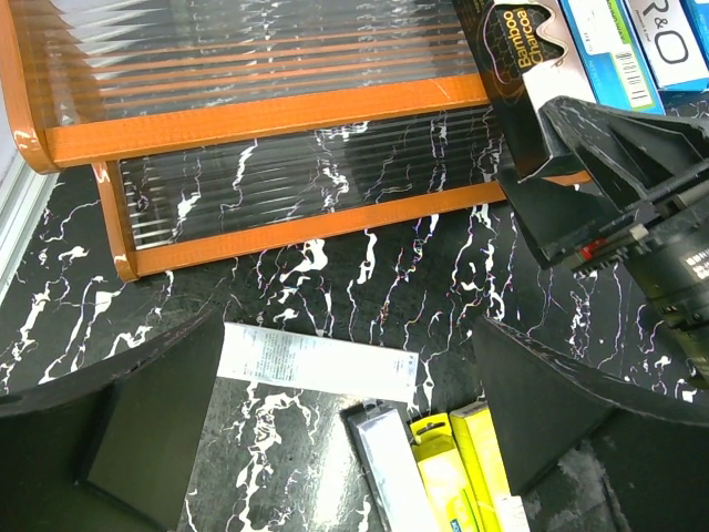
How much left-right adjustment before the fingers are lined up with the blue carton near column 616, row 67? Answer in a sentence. The sideways correction needed to align the end effector with the blue carton near column 616, row 67 is 0.169 m right.
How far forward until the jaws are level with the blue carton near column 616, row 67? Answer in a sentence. Along where the gripper points, the separation between its tips and the blue carton near column 616, row 67 is 0.198 m.
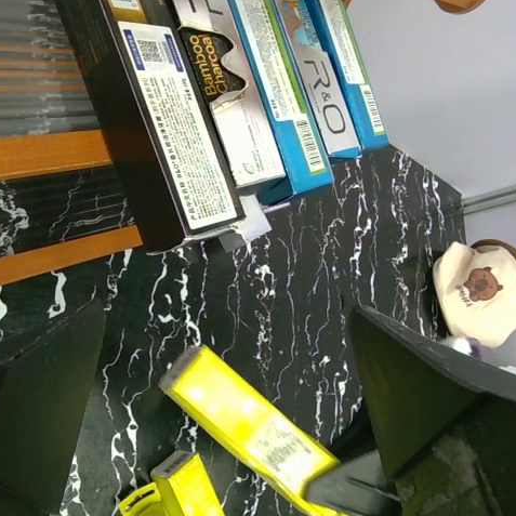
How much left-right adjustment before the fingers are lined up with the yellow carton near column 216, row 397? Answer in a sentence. The sideways correction needed to align the end effector with the yellow carton near column 216, row 397 is 0.011 m left.
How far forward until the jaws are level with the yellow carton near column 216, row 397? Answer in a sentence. Along where the gripper points, the separation between its tips and the yellow carton near column 216, row 397 is 0.038 m.
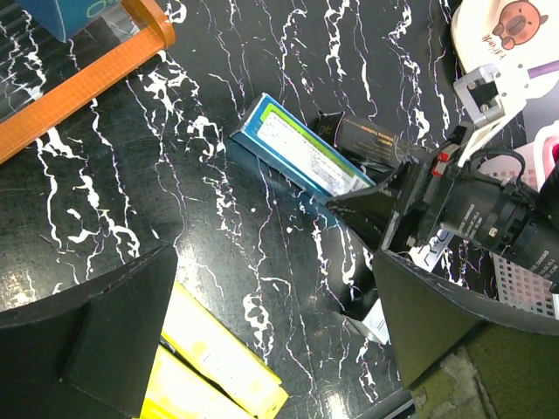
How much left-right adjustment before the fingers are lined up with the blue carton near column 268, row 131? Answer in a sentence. The sideways correction needed to align the end effector with the blue carton near column 268, row 131 is 0.011 m left.
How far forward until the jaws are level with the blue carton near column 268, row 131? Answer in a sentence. Along where the gripper points, the separation between its tips and the blue carton near column 268, row 131 is 0.191 m.
